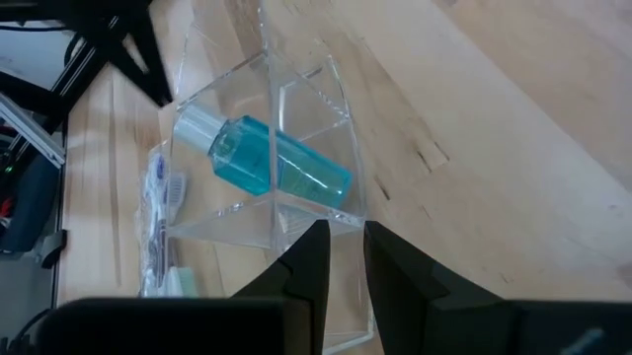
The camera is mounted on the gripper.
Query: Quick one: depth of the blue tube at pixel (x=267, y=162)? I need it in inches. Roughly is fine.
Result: Estimated at 6 in.
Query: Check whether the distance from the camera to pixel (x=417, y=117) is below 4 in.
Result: No.
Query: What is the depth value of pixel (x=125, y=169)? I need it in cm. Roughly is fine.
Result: It's about 36 cm away.
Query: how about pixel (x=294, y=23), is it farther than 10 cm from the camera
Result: Yes.
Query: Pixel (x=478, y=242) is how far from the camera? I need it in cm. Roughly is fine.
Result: 14 cm from the camera.
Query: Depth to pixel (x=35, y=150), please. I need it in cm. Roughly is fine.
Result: I'd say 58 cm.
